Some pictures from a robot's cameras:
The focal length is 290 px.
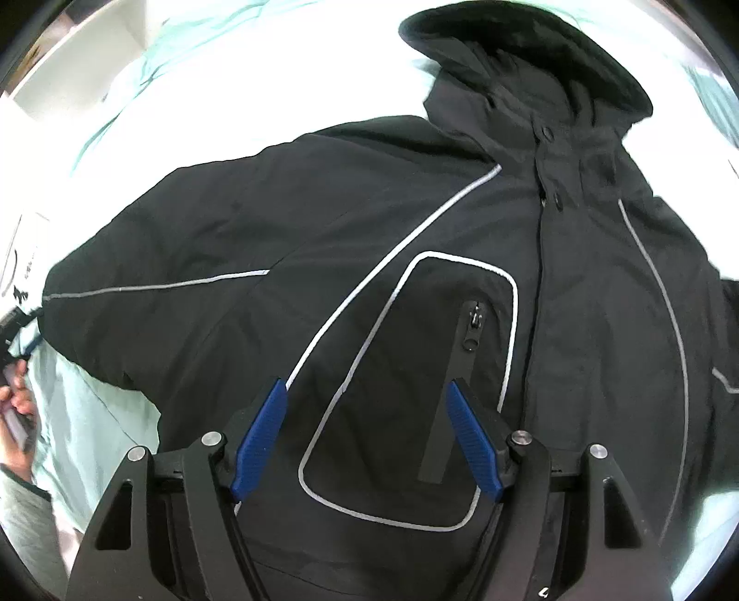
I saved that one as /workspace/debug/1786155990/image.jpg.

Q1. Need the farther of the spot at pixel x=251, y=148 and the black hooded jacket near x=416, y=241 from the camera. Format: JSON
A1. {"result": "spot at pixel x=251, y=148"}

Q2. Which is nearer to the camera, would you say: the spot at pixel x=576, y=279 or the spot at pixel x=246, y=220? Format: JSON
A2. {"result": "spot at pixel x=576, y=279"}

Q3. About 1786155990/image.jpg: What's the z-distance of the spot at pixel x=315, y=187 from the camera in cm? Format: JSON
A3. {"result_cm": 19.8}

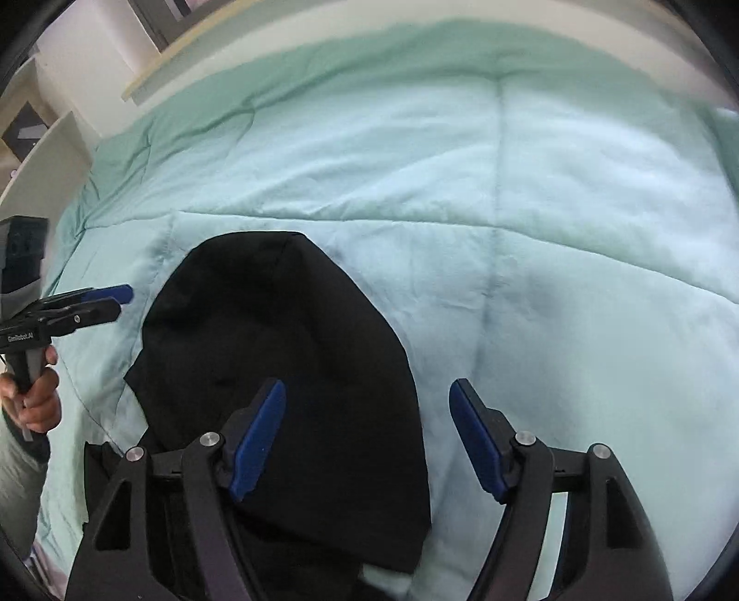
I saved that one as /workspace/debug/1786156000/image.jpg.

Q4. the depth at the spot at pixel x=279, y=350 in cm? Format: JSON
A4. {"result_cm": 18.7}

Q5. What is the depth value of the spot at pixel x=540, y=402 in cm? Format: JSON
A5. {"result_cm": 13.3}

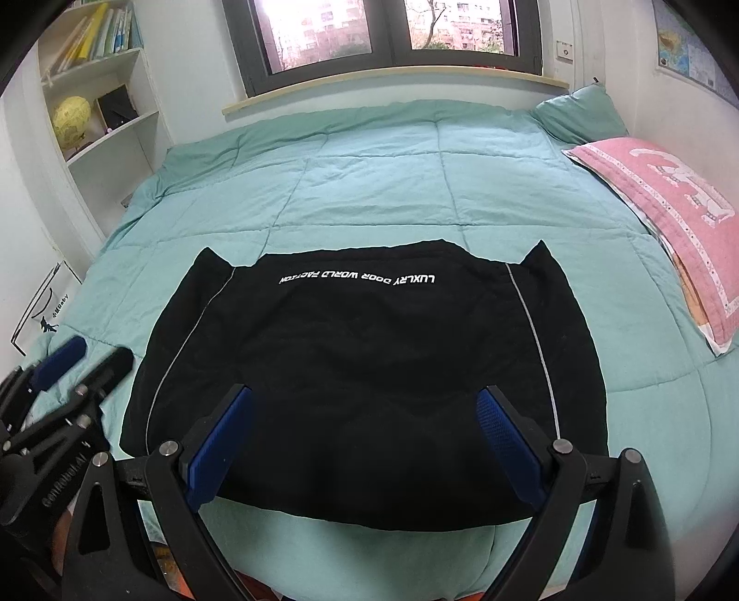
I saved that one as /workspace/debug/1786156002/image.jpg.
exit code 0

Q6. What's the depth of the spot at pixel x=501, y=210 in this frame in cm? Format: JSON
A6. {"result_cm": 47.0}

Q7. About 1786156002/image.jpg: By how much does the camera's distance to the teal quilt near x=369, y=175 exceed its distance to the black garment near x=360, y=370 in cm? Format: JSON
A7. {"result_cm": 38.8}

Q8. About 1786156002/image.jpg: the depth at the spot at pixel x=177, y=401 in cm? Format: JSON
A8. {"result_cm": 23.8}

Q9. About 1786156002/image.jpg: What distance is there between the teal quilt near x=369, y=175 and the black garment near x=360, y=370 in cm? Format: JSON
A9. {"result_cm": 52.8}

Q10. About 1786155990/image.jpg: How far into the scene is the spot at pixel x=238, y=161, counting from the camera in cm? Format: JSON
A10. {"result_cm": 21.2}

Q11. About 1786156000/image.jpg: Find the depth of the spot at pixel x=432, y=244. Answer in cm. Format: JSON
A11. {"result_cm": 18.8}

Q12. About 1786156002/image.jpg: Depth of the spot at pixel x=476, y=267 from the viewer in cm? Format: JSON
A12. {"result_cm": 29.0}

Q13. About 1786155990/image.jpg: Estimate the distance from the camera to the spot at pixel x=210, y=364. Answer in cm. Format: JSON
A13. {"result_cm": 15.1}

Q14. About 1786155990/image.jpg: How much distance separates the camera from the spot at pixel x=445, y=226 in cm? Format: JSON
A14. {"result_cm": 18.0}

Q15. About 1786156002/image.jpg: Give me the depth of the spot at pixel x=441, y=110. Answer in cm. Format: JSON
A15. {"result_cm": 77.9}

